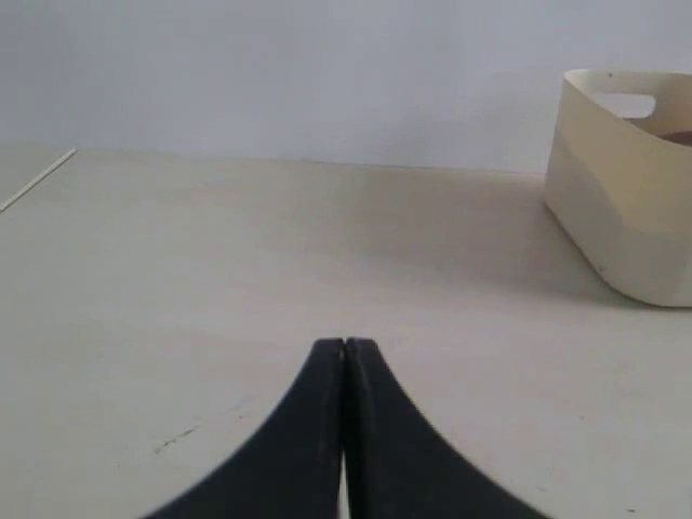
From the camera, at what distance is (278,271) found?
18.67 inches

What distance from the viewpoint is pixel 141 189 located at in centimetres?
60.2

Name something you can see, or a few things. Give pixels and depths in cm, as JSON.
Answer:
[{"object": "cream bin", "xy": [623, 184], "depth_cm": 43.3}]

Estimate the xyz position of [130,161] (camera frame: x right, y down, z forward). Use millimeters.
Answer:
(-265, -92, 664)

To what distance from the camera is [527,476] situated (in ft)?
1.011

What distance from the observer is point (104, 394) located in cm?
35.0

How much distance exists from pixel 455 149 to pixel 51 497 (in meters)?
0.544

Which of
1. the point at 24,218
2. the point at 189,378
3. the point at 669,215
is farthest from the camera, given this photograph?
the point at 24,218

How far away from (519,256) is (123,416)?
363mm

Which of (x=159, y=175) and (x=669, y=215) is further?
(x=159, y=175)

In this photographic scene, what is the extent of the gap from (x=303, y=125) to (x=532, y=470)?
47.2 cm

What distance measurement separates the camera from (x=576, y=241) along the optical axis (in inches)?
20.30

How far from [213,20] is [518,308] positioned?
44.8 cm

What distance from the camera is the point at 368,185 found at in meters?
0.635

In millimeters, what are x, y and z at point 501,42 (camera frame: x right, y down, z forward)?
(175, -215, 599)

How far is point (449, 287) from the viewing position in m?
0.464

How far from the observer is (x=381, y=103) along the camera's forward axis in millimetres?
642

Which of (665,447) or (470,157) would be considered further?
(470,157)
